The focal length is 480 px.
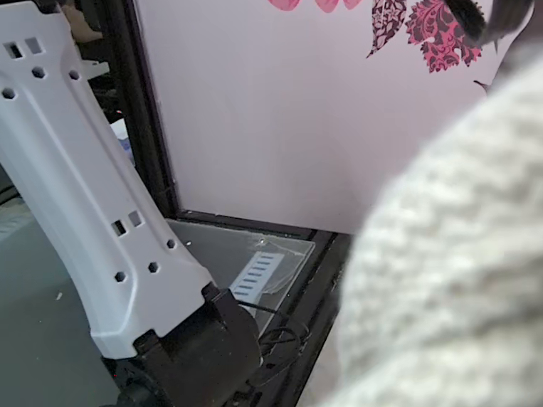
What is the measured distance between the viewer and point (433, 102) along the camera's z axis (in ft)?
1.689

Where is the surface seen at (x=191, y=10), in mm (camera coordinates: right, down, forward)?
(-86, -214, 603)

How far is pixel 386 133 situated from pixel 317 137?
9.1 centimetres

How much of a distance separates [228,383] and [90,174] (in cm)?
14.6

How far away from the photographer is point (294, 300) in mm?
563

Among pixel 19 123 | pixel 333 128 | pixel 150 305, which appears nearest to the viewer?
pixel 19 123

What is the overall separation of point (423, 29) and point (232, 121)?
276 millimetres

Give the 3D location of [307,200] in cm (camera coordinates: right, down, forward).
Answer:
(5.3, -0.5, 66.0)

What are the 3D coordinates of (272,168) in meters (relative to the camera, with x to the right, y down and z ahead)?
(0.007, -0.044, 0.662)

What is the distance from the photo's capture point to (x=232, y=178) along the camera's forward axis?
69.9cm

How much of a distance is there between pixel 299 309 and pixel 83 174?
307mm

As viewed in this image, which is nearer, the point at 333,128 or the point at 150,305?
the point at 150,305

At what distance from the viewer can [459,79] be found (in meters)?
0.488

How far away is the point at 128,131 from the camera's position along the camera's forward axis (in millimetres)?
705

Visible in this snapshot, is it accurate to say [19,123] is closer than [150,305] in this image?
Yes

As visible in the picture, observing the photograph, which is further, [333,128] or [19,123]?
[333,128]

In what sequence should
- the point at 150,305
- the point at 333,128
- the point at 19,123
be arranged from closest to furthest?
1. the point at 19,123
2. the point at 150,305
3. the point at 333,128

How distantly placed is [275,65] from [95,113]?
312 millimetres

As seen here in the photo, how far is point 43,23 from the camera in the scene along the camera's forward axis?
0.974 feet

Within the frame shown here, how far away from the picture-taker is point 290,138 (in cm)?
62.6

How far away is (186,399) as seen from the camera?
0.319 m

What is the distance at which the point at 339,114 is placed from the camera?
1.893ft

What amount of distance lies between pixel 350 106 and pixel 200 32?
0.645 ft
